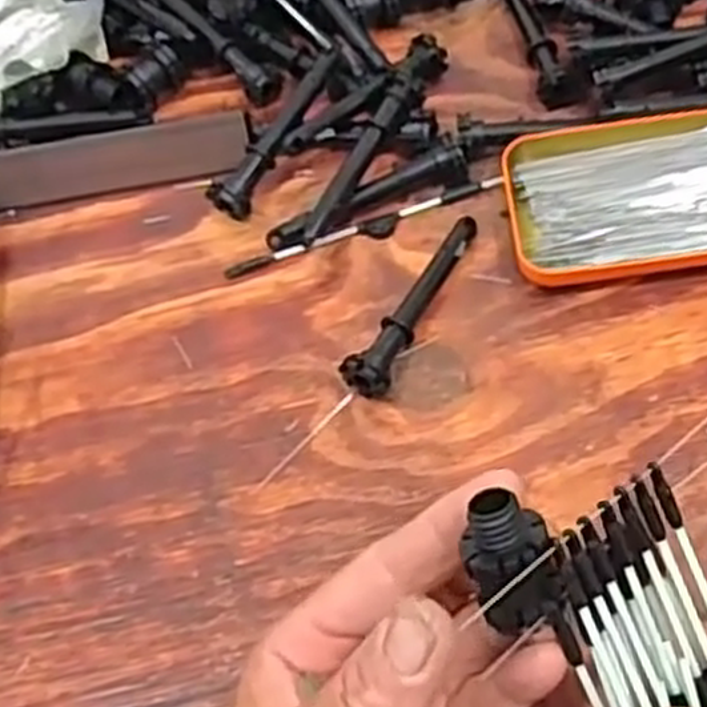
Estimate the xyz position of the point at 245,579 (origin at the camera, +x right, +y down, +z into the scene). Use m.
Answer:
(-0.039, 0.086, 0.395)

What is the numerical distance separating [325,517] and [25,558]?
0.384 feet

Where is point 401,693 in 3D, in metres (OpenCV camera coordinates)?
(0.012, 0.081, 0.243)

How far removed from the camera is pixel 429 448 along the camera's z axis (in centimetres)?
40.9

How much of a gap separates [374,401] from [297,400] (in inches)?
1.27

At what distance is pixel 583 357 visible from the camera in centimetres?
41.7

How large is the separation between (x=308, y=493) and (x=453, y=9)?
0.278 metres

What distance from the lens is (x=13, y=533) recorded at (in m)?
0.423

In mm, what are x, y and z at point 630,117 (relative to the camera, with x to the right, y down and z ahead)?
(128, -108, 457)

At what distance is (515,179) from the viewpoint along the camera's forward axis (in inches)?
18.17

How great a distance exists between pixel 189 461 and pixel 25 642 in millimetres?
89

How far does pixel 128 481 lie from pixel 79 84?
0.695 feet

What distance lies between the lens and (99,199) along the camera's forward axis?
51.2cm

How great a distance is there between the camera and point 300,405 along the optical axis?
1.408 ft

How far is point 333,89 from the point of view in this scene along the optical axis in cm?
51.6

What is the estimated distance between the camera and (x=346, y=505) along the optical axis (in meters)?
0.401

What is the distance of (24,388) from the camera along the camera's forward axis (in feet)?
1.502
